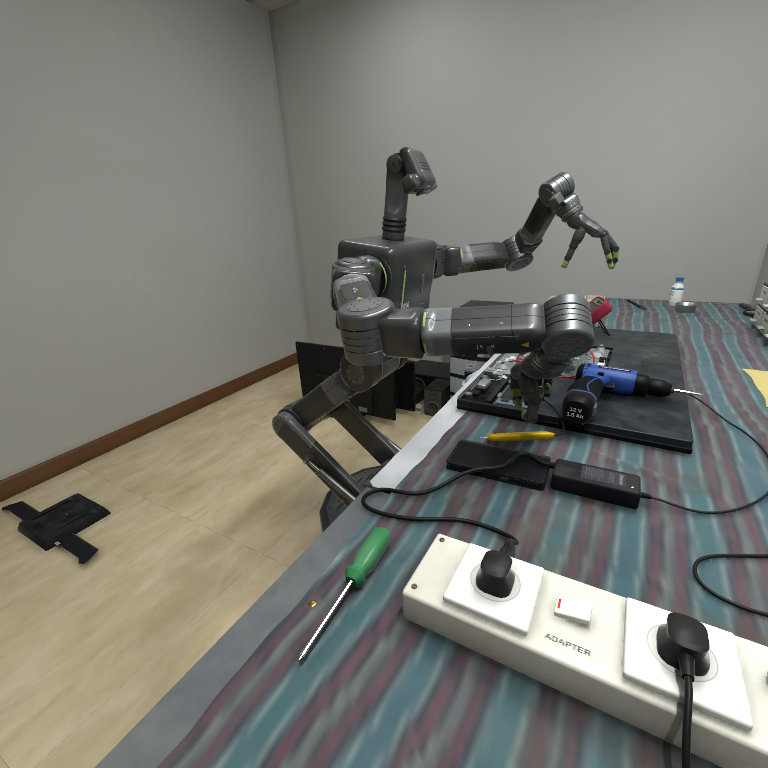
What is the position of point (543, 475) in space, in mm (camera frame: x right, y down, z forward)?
(252, 145, 653)

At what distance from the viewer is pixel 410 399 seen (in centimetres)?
262.4

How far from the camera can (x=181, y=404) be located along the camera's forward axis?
2.807m

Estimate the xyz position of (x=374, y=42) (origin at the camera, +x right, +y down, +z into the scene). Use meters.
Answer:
(-0.062, -2.212, 2.677)

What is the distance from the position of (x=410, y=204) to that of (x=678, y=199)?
5.215ft

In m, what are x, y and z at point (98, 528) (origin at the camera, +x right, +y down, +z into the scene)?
(-1.252, 0.634, 1.812)

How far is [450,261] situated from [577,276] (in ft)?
5.309

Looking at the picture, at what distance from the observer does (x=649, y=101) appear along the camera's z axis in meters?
2.120

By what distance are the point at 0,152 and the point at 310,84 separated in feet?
6.551

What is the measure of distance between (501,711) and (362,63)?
3.421 metres

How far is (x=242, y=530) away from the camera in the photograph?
175.4 cm

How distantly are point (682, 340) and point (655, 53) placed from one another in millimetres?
1730

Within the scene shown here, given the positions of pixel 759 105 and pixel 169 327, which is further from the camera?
pixel 169 327

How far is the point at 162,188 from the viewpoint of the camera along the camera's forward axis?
249.5cm

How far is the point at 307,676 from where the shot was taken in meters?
0.398

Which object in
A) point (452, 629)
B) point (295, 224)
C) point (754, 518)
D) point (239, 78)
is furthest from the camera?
point (295, 224)

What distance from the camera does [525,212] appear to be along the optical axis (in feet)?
8.480

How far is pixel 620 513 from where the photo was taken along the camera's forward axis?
58.5cm

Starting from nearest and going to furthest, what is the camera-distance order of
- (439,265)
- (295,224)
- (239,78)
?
(439,265)
(239,78)
(295,224)

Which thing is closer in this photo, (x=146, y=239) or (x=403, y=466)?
(x=403, y=466)

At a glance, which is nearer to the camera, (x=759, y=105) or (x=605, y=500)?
(x=605, y=500)

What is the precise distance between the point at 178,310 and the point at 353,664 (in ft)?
9.022

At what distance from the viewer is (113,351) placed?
2390 millimetres
